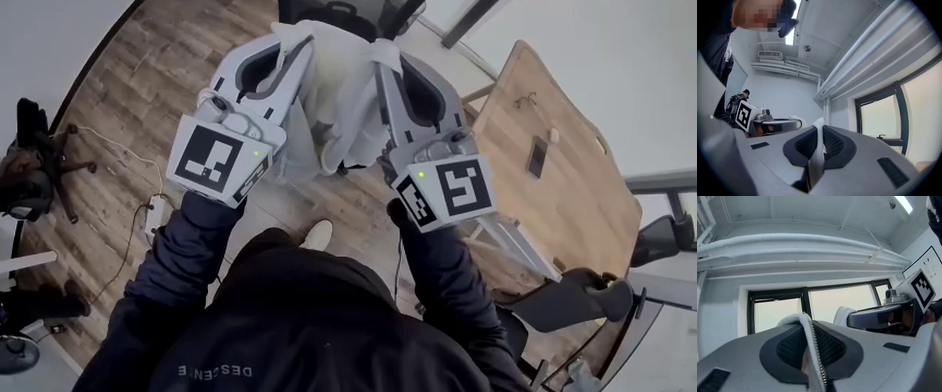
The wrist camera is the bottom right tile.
Depth-wise, the spot at pixel (871, 261) exceeds the spot at pixel (833, 260) by 209 mm.
From the spot at pixel (823, 317) to the spot at pixel (745, 231) it is 2128 mm.
The picture puts the spot at pixel (823, 317) at a depth of 1370 mm.
The spot at pixel (745, 231) appears at a camera distance of 893 mm.
The distance from the camera to the spot at pixel (775, 222) comes out to 1125 mm.
The range from the camera to the spot at pixel (831, 294) is 1540 mm.
